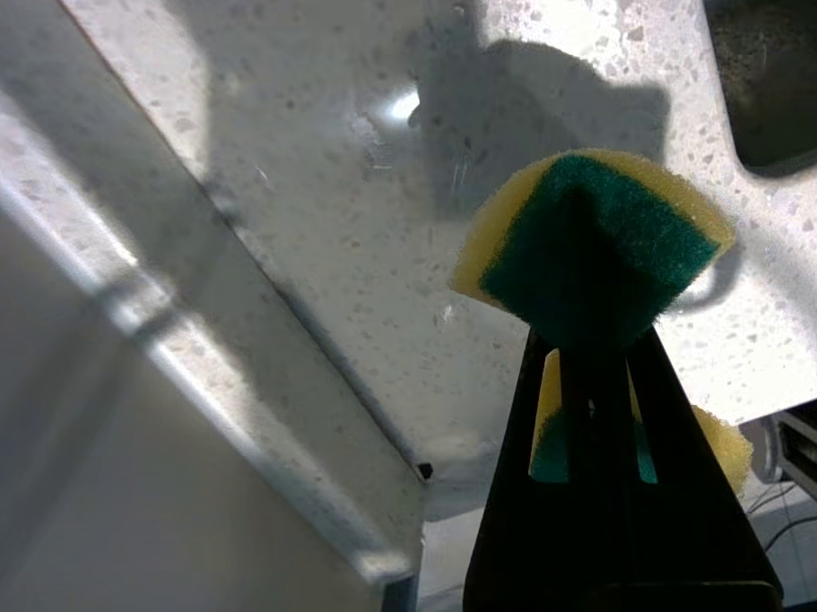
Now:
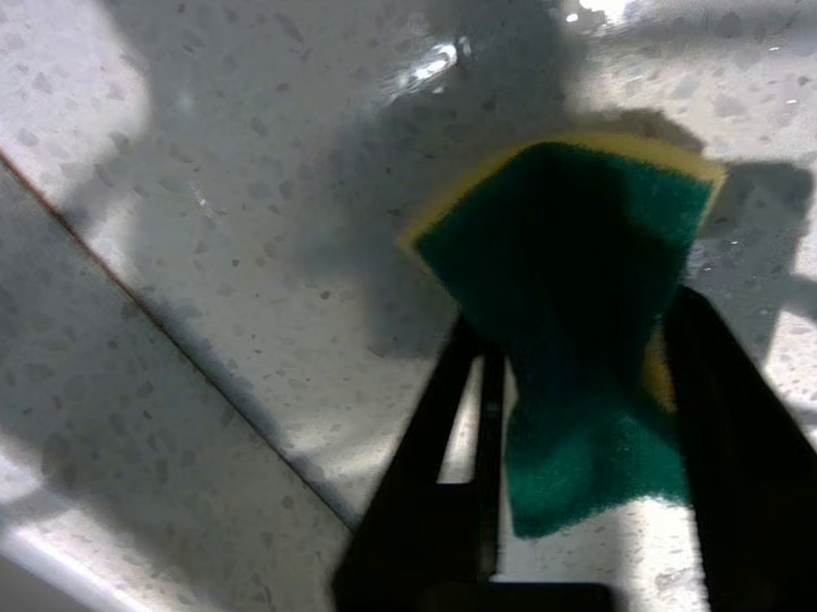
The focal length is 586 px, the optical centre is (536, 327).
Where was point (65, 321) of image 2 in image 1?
[89, 107]
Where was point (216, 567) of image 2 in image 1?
[203, 316]
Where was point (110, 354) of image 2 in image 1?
[121, 141]
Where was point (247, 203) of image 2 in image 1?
[224, 28]
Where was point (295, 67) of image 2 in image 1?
out of view
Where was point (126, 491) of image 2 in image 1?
[135, 234]
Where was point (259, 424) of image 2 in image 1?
[237, 237]
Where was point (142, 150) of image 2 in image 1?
out of view
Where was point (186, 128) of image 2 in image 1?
out of view
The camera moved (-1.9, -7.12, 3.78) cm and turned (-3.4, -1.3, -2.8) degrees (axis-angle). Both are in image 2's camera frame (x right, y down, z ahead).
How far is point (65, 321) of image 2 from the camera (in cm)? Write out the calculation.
In image 1: (89, 107)
Lens distortion: small
With the camera's turn undone = (89, 107) rotated by (3.4, 1.3, 2.8) degrees = (111, 49)
Shift in y = 49 − 321 = -272 px
Pixels from centre = 49 − 327 = -278 px
Depth = (focal length × move down − pixels from centre × move ahead) ÷ shift = (586 × (-7.12) − (-278) × 3.78) ÷ (-272) = (-4172.32 − (-1050.84)) ÷ (-272) = -3121.48 ÷ (-272) = 11.5 cm
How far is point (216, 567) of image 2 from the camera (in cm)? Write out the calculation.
In image 1: (203, 316)
Lens distortion: small
With the camera's turn undone = (203, 316) rotated by (3.4, 1.3, 2.8) degrees = (221, 266)
Shift in y = 266 − 567 = -301 px
Pixels from centre = 266 − 327 = -61 px
Depth = (focal length × move down − pixels from centre × move ahead) ÷ shift = (586 × (-7.12) − (-61) × 3.78) ÷ (-301) = (-4172.32 − (-230.58)) ÷ (-301) = -3941.74 ÷ (-301) = 13.1 cm
